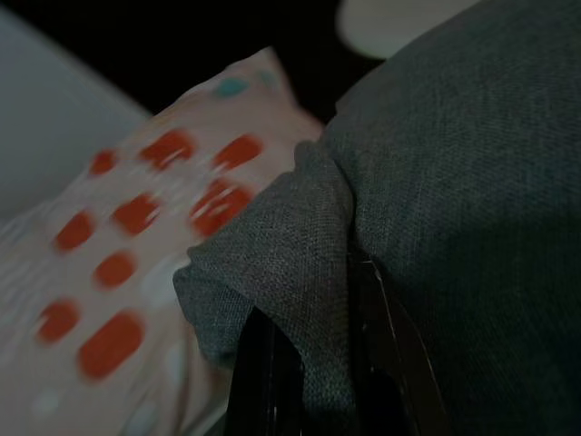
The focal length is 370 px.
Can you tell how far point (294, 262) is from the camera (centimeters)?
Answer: 7.7 cm
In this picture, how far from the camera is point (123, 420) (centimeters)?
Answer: 31.8 cm
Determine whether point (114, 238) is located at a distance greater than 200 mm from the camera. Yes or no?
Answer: Yes
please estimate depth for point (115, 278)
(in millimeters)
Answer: 366 mm
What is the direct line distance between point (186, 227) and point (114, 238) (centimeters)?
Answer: 8.9 cm
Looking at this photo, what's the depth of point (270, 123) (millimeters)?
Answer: 399 mm
